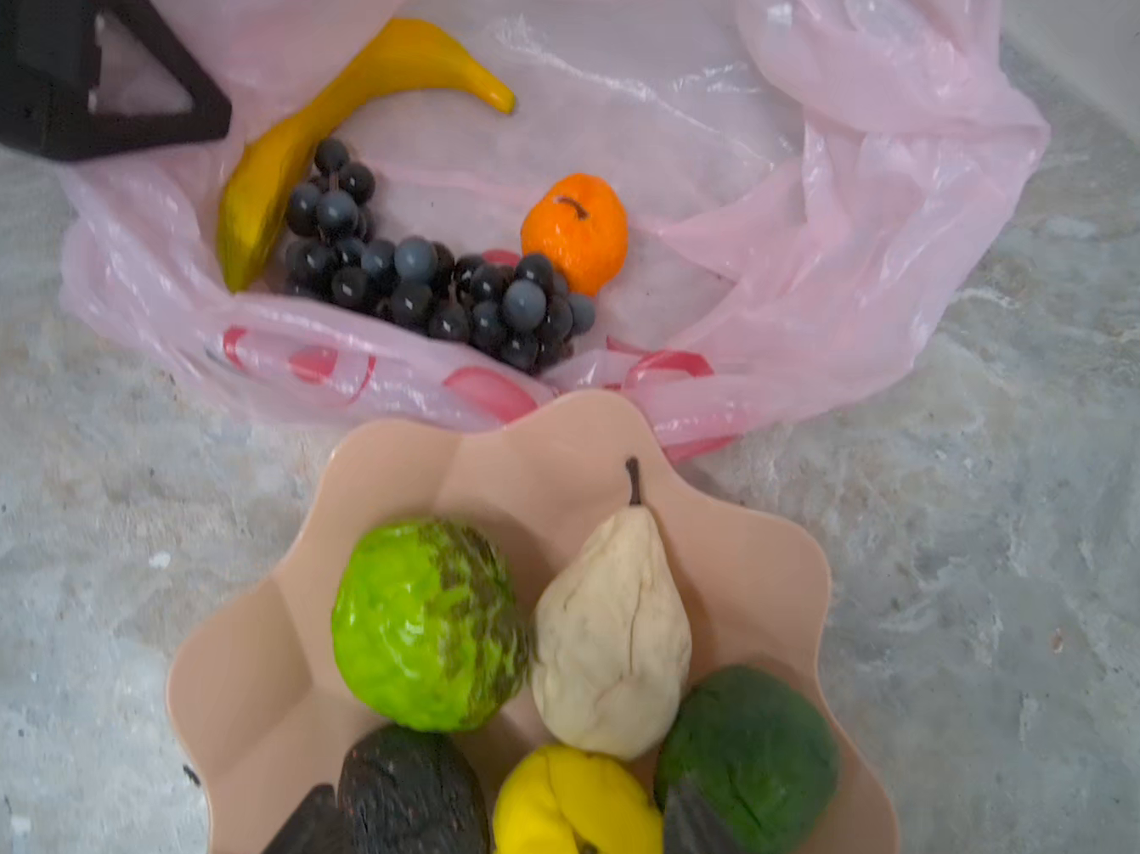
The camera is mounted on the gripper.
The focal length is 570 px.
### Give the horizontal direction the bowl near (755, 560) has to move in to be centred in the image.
left

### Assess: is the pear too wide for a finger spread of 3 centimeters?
Yes.

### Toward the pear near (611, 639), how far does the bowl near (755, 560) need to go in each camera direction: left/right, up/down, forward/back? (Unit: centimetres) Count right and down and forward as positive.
[-6.3, +2.4, -2.4]

